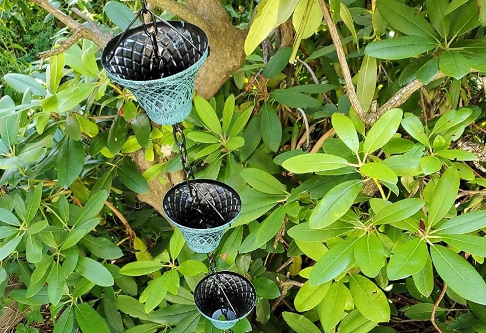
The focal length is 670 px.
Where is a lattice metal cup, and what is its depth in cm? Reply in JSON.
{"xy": [161, 72], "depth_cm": 83.4}
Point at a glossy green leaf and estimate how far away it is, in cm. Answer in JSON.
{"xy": [335, 204], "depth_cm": 85.1}
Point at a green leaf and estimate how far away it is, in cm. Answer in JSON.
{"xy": [399, 47], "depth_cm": 90.0}
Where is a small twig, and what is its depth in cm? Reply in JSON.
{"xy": [436, 306], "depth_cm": 106.9}
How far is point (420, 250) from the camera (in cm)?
84.4
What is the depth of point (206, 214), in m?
0.98
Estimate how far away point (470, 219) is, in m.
0.86
